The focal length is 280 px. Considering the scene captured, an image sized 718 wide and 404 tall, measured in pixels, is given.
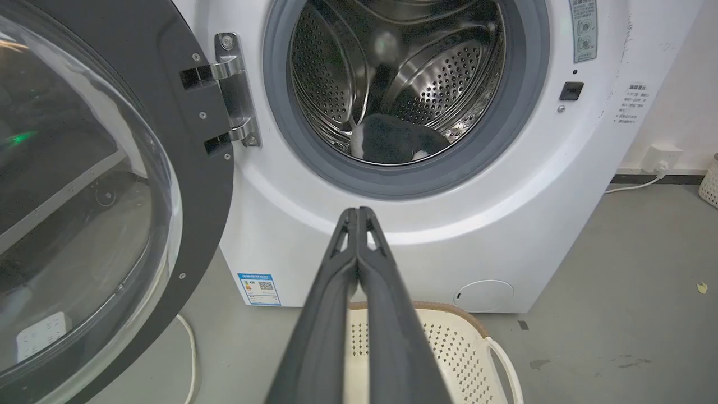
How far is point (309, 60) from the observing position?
1.401ft

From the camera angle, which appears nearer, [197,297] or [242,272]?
[242,272]

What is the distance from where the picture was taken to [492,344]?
1.310ft

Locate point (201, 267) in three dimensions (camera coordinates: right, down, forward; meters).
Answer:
(-0.200, 0.094, 0.355)

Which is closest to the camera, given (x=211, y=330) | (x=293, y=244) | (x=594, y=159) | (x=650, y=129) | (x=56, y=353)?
(x=56, y=353)

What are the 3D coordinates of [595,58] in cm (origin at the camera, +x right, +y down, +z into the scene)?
(27.8, -16.0, 30.1)

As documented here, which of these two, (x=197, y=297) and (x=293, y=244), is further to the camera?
(x=197, y=297)

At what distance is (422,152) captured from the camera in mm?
541

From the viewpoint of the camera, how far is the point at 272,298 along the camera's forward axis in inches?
22.97

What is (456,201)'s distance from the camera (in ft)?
1.410

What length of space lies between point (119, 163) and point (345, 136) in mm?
356

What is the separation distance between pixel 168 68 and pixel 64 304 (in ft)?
0.847

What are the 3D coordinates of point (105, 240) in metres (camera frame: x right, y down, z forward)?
(-0.256, 0.046, 0.274)

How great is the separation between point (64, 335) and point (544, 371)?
725mm

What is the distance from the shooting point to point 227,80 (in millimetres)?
334

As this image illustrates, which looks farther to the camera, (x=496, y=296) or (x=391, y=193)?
(x=496, y=296)

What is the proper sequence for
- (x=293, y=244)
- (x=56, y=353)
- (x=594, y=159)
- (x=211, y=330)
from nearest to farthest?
(x=56, y=353), (x=594, y=159), (x=293, y=244), (x=211, y=330)

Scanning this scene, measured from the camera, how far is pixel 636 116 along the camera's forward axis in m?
0.316

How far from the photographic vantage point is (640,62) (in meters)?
0.283

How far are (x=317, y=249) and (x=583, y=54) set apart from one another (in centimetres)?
45.8

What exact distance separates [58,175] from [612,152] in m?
0.605

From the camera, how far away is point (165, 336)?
58.2cm

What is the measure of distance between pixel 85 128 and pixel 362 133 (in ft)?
1.357
